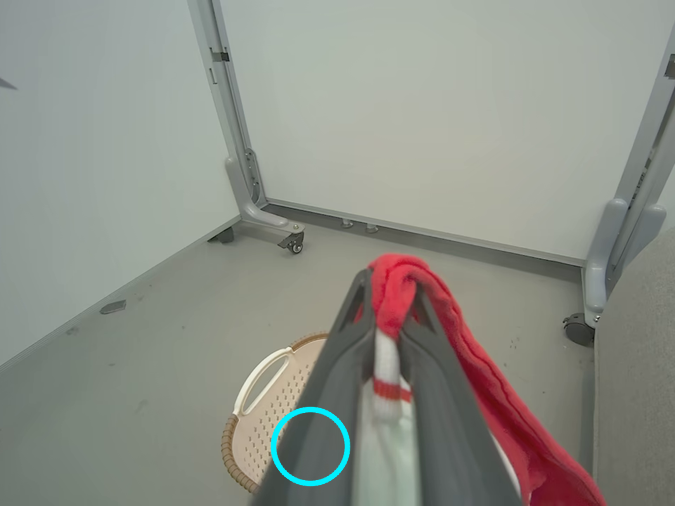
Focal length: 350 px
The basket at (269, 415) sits 505 millimeters from the camera.
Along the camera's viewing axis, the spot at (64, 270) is 710 millimeters out.
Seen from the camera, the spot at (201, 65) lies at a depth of 844 millimeters.
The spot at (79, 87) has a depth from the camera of 659 millimeters.
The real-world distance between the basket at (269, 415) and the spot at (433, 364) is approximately 496 millimeters.
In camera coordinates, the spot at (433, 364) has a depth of 71 millimeters.
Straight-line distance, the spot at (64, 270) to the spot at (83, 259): 37 millimeters.
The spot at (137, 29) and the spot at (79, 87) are 168 millimeters apart.
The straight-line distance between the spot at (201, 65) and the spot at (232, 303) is 574 millimeters.
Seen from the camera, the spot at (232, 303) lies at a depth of 869 millimeters.
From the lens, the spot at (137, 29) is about 711 millimeters away.
